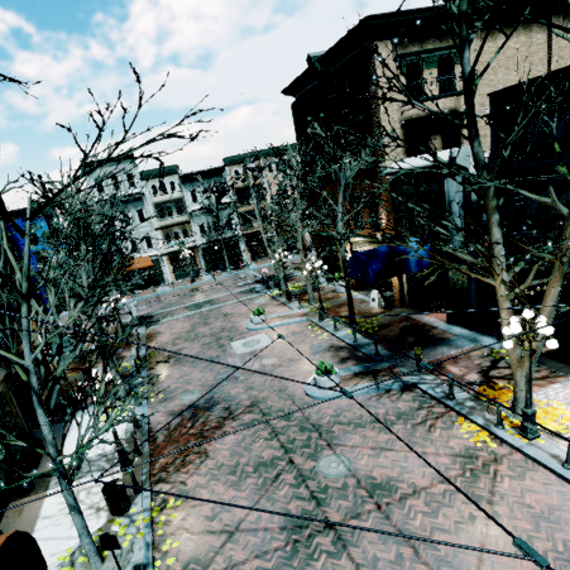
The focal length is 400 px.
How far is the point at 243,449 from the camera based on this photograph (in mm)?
13017

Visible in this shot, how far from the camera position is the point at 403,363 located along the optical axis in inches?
659

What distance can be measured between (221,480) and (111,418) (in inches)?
167

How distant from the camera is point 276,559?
876 centimetres

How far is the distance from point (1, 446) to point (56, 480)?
7.20 ft

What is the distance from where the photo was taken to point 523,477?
10125 mm

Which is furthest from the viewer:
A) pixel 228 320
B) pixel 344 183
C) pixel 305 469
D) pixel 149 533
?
pixel 228 320

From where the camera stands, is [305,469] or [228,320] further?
[228,320]

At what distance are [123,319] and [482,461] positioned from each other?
29.9m

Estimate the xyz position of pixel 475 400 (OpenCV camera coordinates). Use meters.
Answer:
(6.17, 3.83, 13.42)

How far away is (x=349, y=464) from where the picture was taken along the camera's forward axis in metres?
11.5

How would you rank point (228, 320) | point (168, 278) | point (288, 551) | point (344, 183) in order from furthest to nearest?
point (168, 278) > point (228, 320) > point (344, 183) > point (288, 551)

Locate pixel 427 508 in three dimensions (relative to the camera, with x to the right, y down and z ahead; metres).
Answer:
(3.41, 5.43, 9.57)

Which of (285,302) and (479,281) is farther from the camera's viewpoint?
(285,302)

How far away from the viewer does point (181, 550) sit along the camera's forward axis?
9347mm

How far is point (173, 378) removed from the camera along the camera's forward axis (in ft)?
64.5

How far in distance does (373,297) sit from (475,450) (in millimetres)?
13252

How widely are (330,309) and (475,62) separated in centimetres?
1664

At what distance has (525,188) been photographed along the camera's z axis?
16.2 meters

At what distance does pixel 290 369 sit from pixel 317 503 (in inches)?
328

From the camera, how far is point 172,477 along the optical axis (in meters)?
12.2

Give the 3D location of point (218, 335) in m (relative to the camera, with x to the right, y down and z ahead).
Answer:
(-4.27, 3.28, 24.87)
